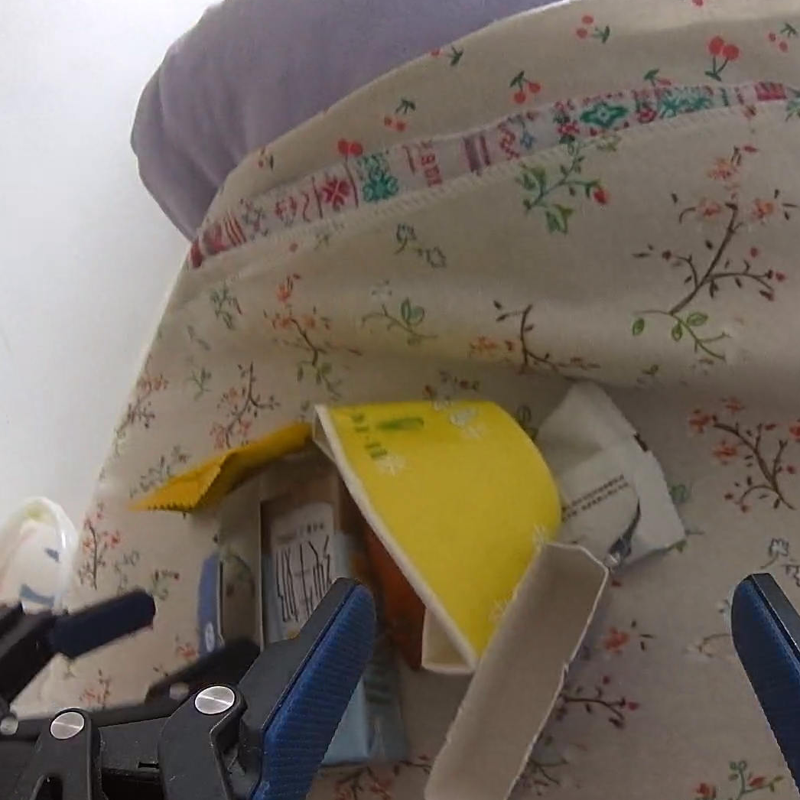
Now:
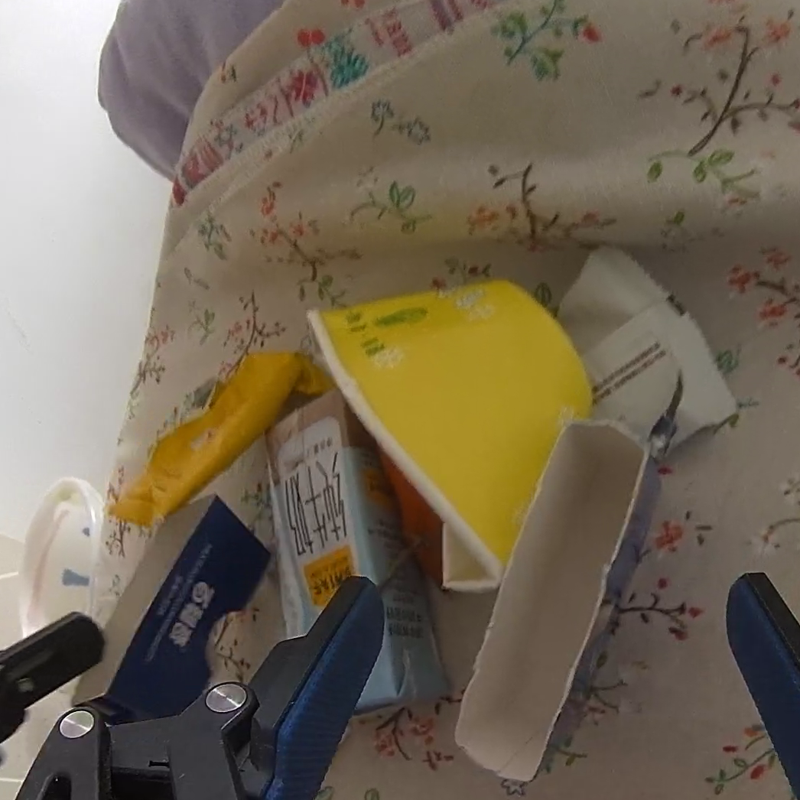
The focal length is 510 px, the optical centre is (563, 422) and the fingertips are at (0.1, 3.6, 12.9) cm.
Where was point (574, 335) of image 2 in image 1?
[550, 460]
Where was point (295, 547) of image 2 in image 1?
[281, 613]
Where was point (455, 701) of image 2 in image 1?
[414, 765]
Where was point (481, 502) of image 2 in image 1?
[461, 596]
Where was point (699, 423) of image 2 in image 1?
[651, 546]
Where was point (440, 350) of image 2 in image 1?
[436, 463]
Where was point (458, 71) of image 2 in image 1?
[480, 211]
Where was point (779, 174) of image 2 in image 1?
[745, 339]
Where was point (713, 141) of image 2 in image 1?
[692, 303]
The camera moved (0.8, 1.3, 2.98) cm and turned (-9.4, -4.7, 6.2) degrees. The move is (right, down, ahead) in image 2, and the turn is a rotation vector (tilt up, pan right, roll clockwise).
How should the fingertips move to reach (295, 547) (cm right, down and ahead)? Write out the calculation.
Same point in image 1: (281, 613)
Lens distortion: too large to triangulate
Estimated depth ≈ 18.7 cm
Right of the camera ≈ -11.1 cm
Down from the camera ≈ 5.2 cm
Offset = (right, down, depth) - fingertips = (-11.1, 5.2, 18.7) - (0.1, 3.6, 12.9) = (-11.2, 1.6, 5.8) cm
Would closing now pinch that exact spot? no
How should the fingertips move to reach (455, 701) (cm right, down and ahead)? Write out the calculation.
Same point in image 1: (414, 765)
Lens distortion: too large to triangulate
Estimated depth ≈ 18.1 cm
Right of the camera ≈ -4.4 cm
Down from the camera ≈ 11.3 cm
Offset = (right, down, depth) - fingertips = (-4.4, 11.3, 18.1) - (0.1, 3.6, 12.9) = (-4.5, 7.7, 5.2) cm
Would closing now pinch that exact spot? no
